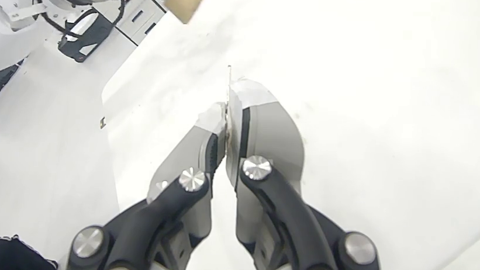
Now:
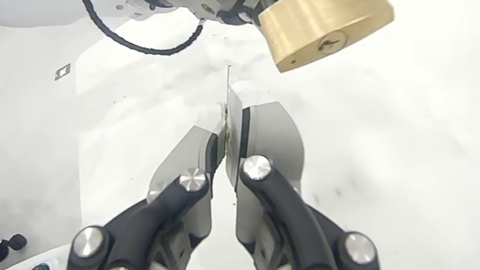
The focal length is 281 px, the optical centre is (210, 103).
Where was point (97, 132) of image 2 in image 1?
[122, 136]
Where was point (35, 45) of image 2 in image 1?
[79, 103]
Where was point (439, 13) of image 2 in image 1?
out of view
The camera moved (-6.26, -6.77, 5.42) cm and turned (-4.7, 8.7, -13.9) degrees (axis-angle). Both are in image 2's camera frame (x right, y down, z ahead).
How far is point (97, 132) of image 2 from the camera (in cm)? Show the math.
Match in image 1: (122, 136)
Lens distortion: small
With the camera's turn undone = (122, 136) rotated by (4.7, -8.7, 13.9) degrees = (70, 86)
Shift in y = 86 − 132 = -46 px
Pixels from centre = 86 − 103 = -17 px
Depth = (focal length × move down − pixels from centre × move ahead) ÷ shift = (281 × (-6.77) − (-17) × 5.42) ÷ (-46) = (-1902.37 − (-92.14)) ÷ (-46) = -1810.23 ÷ (-46) = 39.4 cm
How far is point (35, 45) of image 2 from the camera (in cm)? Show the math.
Match in image 1: (79, 103)
Lens distortion: too large to triangulate
Depth by eye ≈ 306.4 cm
